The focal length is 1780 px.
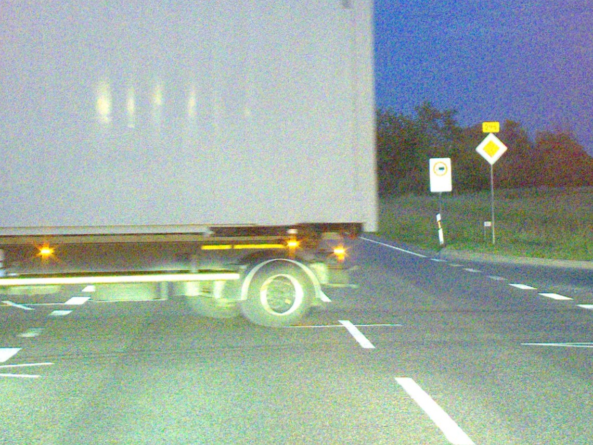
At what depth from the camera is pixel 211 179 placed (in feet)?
65.8

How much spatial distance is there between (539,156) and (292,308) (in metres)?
26.2

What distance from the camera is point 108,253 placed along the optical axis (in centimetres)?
2019

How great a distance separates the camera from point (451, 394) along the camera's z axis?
1382 centimetres

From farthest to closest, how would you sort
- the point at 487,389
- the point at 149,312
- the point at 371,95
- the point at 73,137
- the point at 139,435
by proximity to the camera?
the point at 149,312, the point at 371,95, the point at 73,137, the point at 487,389, the point at 139,435

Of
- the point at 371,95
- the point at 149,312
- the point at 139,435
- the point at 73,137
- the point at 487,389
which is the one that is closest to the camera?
the point at 139,435

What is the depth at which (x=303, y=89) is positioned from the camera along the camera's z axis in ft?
67.1

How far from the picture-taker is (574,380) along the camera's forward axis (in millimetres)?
15158

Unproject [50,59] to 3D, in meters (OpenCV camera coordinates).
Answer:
(-2.68, -1.76, 19.34)

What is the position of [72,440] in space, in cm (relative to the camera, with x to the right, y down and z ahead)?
(-140, 135, 1111)

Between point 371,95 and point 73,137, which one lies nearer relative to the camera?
point 73,137

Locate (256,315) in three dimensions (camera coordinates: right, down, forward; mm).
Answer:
(-498, 1151, 22316)

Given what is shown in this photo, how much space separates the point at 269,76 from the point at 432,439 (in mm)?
9657

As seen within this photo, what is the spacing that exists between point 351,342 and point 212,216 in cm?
246

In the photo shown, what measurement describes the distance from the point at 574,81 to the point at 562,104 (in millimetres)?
660

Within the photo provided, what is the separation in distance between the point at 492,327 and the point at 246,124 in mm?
3776

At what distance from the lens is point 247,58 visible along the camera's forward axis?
66.3ft

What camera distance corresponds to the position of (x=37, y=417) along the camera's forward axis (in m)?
12.3

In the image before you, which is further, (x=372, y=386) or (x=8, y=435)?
(x=372, y=386)

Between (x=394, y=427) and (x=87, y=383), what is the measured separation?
364 centimetres

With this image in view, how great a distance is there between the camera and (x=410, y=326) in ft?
69.3

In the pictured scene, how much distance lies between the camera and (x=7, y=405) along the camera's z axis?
42.5 feet

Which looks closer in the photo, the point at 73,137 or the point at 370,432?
the point at 370,432
